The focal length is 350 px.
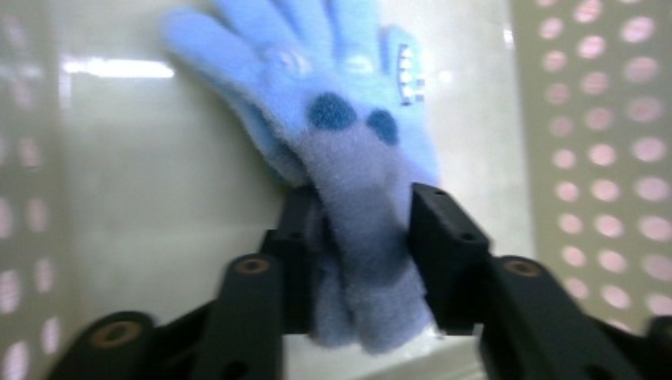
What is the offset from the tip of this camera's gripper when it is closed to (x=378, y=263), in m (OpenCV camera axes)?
(0.001, 0.012, -0.023)

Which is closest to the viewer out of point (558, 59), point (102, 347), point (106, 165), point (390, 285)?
point (102, 347)

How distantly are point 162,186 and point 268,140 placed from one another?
1.93 inches

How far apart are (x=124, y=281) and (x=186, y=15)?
0.296 feet

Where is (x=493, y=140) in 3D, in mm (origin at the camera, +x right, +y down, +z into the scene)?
(79, -25, 171)

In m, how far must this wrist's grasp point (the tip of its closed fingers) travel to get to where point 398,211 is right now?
0.017

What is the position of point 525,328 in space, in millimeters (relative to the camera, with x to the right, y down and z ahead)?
(29, 21, 52)

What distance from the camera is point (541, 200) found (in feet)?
0.561

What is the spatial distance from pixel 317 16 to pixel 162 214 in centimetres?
8.8

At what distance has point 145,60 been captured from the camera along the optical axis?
0.117 m

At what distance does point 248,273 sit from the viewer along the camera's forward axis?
6.5 centimetres

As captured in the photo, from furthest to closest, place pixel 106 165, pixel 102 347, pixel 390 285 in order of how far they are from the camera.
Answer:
pixel 106 165
pixel 390 285
pixel 102 347

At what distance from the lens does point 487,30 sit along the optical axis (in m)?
0.171

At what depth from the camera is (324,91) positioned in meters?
0.092

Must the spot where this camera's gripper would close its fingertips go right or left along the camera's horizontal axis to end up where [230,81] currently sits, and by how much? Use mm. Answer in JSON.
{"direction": "left", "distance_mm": 42}

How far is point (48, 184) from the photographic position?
10.6 cm

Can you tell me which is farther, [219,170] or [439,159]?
[439,159]

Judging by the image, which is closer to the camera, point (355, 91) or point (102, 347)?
point (102, 347)

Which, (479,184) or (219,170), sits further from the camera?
(479,184)

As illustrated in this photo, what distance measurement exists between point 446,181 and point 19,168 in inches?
6.18

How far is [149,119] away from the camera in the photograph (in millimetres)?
117

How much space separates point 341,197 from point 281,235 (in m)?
0.022

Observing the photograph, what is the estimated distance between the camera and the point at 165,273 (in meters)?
0.119

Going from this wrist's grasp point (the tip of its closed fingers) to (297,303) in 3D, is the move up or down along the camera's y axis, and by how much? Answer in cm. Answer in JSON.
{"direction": "down", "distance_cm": 1.7}

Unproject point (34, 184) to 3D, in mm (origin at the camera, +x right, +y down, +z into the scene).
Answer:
(-91, -2, 103)

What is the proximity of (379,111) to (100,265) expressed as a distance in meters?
0.102

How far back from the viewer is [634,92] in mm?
132
